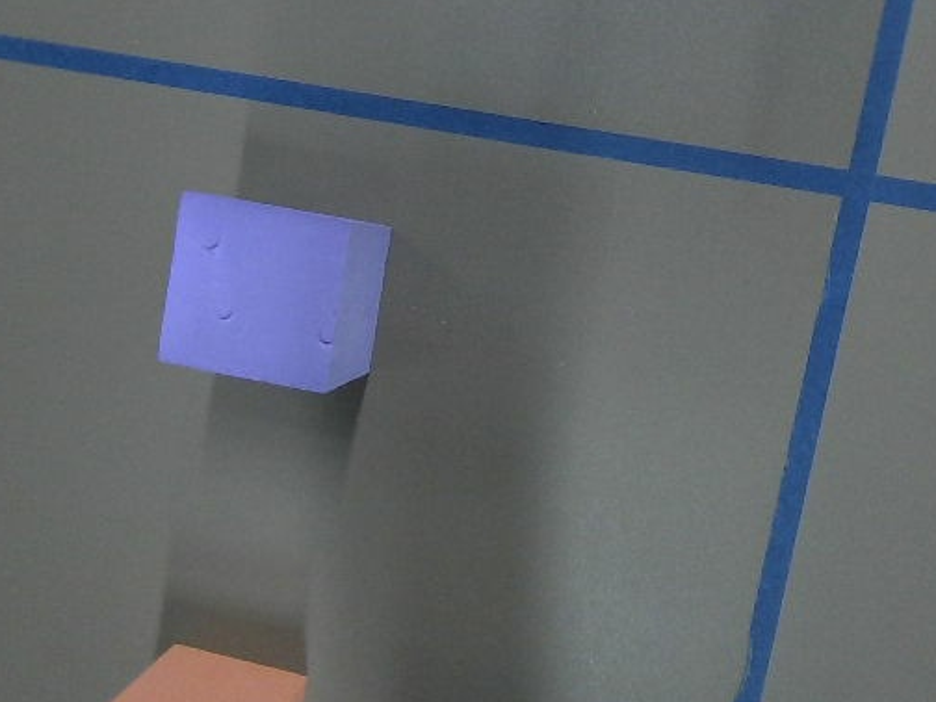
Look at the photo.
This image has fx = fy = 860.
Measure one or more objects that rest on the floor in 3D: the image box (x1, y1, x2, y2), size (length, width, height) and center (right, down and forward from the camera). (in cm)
purple cube: [160, 191, 390, 392]; [6.5, 6.0, 6.0]; [-6.8, -2.3, 32.4] cm

